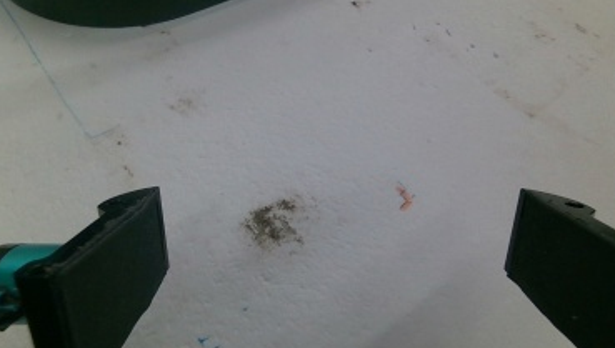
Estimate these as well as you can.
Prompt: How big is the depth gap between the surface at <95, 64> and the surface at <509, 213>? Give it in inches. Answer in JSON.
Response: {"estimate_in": 1}

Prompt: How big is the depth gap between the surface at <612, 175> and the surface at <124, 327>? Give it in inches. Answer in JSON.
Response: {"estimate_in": 4}

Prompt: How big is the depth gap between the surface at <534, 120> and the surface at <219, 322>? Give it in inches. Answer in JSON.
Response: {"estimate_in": 3}

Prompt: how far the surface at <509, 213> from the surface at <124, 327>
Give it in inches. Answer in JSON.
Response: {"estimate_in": 6}

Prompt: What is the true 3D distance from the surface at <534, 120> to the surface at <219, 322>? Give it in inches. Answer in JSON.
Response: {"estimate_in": 7}

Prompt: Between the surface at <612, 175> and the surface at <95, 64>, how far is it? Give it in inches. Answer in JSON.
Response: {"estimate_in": 10}

